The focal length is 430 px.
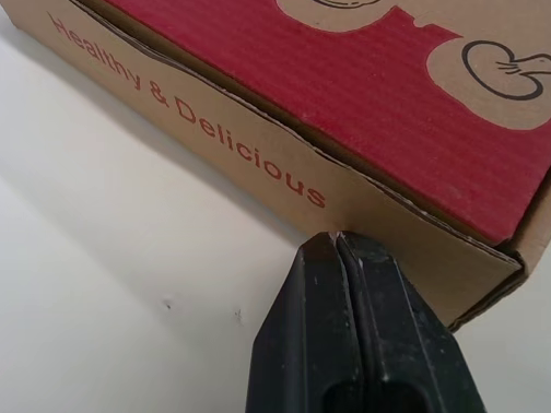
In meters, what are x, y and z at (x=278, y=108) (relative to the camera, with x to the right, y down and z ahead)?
(0.001, -0.021, 0.090)

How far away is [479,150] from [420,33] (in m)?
0.036

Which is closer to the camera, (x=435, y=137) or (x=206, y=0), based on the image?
(x=435, y=137)

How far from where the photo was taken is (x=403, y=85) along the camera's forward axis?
0.092 metres

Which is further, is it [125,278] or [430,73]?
[125,278]

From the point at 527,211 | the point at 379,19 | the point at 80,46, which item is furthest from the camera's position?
the point at 80,46

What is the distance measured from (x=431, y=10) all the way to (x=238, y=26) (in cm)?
4.9

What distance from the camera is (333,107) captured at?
0.291 ft

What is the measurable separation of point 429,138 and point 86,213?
0.101 metres

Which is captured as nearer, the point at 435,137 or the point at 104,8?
the point at 435,137

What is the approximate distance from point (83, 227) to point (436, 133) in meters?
0.102

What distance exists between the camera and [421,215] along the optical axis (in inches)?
3.09

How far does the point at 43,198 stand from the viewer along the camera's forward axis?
13.5 cm

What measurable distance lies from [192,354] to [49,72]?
0.395 ft

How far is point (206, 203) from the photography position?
134 millimetres

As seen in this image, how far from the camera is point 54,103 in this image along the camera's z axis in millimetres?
155

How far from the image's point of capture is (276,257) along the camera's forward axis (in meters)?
0.125

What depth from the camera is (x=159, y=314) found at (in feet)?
0.381

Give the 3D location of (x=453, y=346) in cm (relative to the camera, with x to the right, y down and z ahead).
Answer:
(2.6, 2.0, 6.1)

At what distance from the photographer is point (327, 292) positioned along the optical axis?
0.070 m

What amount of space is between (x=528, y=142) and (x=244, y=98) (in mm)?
60

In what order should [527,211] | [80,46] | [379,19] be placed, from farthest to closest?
[80,46] → [379,19] → [527,211]

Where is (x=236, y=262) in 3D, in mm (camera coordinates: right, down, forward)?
(-11, 16, 124)
